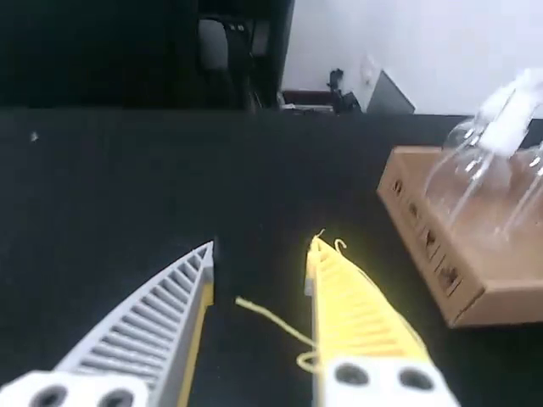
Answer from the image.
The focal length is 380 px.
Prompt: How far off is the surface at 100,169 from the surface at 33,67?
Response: ~383 mm

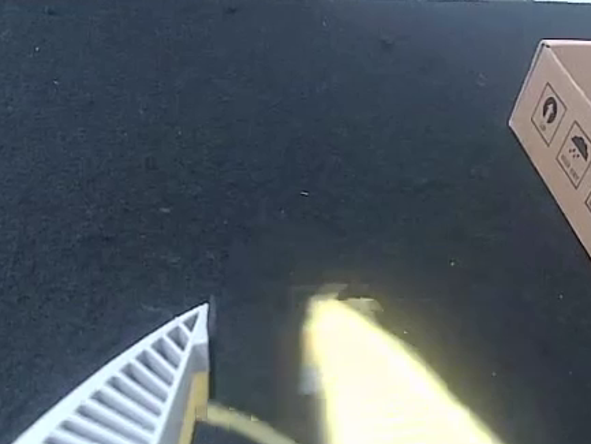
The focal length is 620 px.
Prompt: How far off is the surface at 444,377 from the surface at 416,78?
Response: ~205 mm

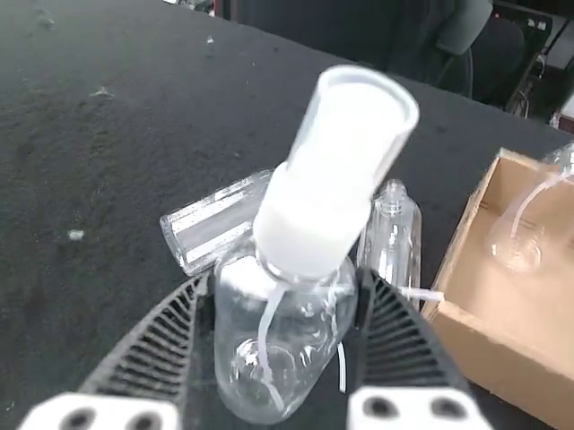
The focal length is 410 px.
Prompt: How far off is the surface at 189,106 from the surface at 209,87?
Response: ~30 mm

